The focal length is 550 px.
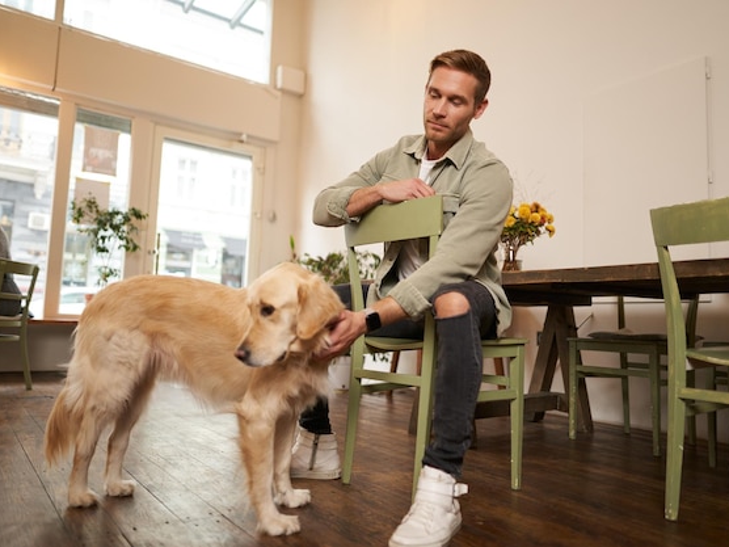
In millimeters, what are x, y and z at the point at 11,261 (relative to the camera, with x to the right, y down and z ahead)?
(-2350, -78, 3620)

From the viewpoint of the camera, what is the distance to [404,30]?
546 cm

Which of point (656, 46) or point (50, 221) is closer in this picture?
point (656, 46)

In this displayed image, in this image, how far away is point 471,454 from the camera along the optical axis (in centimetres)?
239

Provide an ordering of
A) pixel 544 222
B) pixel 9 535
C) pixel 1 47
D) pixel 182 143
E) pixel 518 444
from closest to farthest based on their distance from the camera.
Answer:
pixel 9 535 < pixel 518 444 < pixel 544 222 < pixel 1 47 < pixel 182 143

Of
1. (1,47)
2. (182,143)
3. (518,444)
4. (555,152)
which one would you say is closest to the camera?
(518,444)

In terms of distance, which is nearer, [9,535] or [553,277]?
[9,535]

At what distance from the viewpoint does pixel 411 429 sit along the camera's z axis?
2.87 metres

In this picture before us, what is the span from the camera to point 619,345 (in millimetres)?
2663

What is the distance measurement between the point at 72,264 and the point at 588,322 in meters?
4.86

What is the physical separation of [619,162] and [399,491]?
2.69 metres

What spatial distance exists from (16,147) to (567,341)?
214 inches

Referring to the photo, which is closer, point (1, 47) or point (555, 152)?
point (555, 152)

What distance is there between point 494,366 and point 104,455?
8.92 feet

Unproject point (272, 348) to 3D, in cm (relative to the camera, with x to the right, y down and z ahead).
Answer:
(-22, 18, 130)

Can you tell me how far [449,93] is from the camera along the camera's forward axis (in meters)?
1.70

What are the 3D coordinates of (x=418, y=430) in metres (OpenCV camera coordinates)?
(0.16, 0.47, 1.62)

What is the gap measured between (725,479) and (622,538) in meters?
0.97

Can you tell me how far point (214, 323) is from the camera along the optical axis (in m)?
1.51

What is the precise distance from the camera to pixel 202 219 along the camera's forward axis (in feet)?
21.4

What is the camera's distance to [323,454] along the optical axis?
1.91 metres

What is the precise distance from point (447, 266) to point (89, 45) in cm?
561

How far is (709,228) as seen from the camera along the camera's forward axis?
58.4 inches
